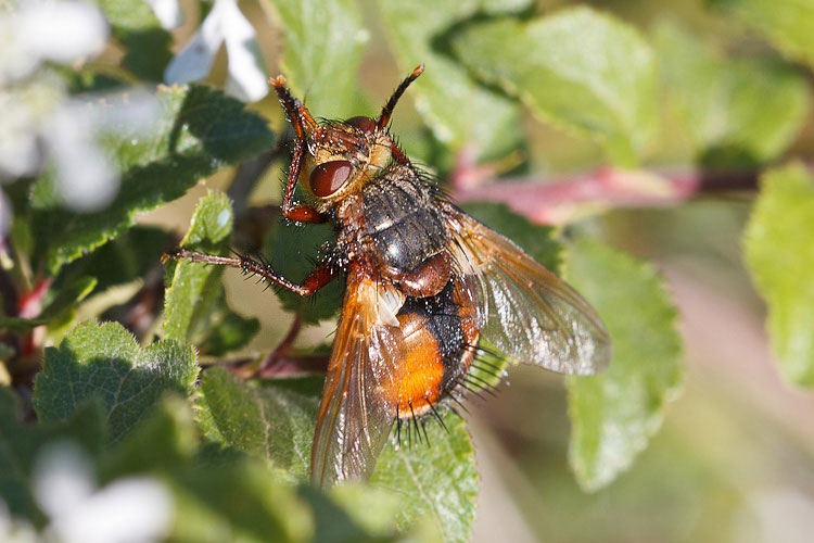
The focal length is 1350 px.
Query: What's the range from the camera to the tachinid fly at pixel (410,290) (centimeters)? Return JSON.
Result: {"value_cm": 4.9}
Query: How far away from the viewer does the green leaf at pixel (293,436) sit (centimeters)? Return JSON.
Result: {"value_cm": 4.5}
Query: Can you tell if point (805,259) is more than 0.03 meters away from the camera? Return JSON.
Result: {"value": true}
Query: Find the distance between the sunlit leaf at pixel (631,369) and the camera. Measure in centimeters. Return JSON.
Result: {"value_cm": 6.0}
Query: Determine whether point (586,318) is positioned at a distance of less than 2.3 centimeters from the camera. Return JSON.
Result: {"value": false}
